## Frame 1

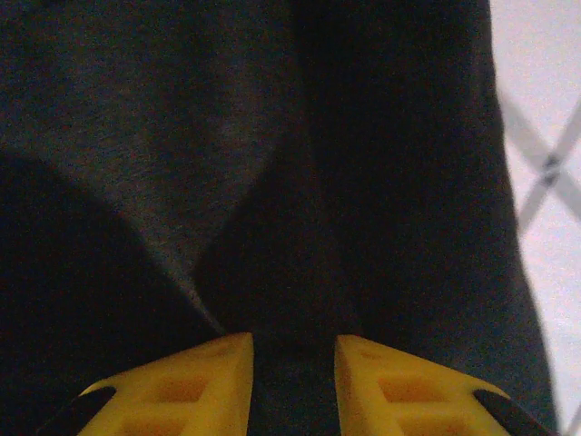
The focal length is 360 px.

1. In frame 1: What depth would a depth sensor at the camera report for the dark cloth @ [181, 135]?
Roughly 0.09m.
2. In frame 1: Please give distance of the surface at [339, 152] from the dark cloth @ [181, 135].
Roughly 0.05m.
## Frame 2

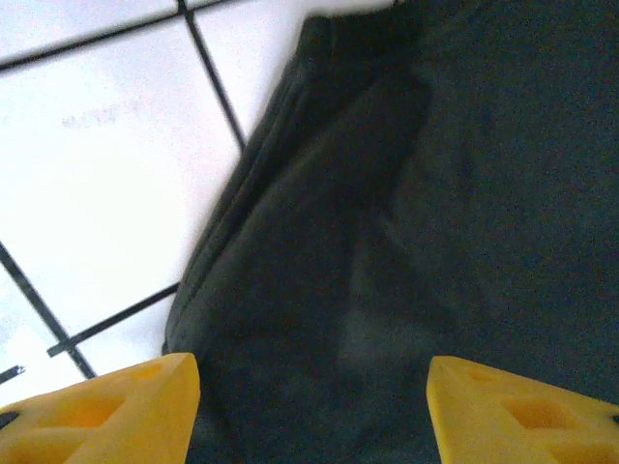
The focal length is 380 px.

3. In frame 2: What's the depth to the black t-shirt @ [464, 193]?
Roughly 0.21m.
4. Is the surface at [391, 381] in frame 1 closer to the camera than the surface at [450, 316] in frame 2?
Yes.
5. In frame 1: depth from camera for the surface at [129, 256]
Roughly 0.09m.
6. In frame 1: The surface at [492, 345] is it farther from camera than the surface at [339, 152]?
Yes.
